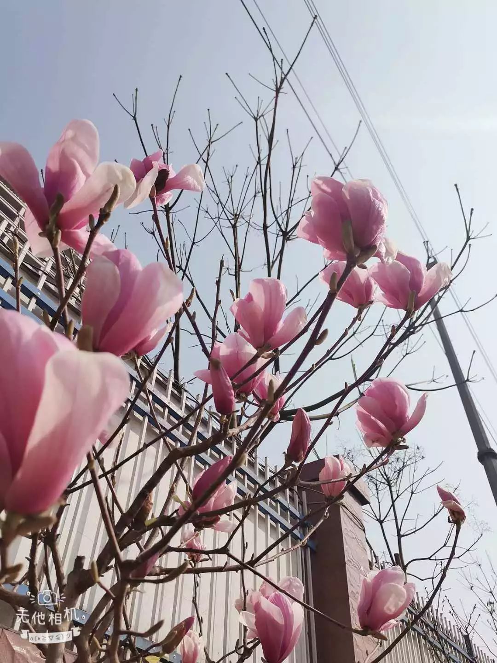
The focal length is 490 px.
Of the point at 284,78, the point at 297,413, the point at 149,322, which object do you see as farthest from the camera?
the point at 284,78

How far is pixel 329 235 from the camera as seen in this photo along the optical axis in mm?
756

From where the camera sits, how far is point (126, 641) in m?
1.45

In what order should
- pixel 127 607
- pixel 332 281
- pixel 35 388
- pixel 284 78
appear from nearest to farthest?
pixel 35 388, pixel 332 281, pixel 127 607, pixel 284 78

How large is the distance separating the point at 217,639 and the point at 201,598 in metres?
0.20

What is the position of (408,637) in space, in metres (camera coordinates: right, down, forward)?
(1.31, 2.50, 3.98)

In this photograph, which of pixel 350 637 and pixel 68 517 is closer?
pixel 68 517

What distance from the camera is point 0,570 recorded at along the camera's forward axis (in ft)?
1.14

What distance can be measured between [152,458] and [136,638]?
696 mm

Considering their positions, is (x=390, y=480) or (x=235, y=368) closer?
(x=235, y=368)

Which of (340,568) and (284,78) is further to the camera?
(340,568)

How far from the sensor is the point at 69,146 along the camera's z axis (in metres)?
0.60

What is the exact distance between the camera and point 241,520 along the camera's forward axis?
0.99 metres

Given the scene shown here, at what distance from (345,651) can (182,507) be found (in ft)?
7.87

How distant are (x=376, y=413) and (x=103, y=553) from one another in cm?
55

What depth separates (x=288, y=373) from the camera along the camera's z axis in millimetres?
666

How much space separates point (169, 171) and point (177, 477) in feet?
2.08

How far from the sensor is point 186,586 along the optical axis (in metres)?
2.08

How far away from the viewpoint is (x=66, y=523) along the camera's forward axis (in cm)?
166

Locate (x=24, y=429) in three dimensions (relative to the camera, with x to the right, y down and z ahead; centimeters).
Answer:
(-16, 7, 35)

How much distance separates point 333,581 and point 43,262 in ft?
7.94

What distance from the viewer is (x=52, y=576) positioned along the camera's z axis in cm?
155

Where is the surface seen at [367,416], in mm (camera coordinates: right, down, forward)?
(234, 166, 955)
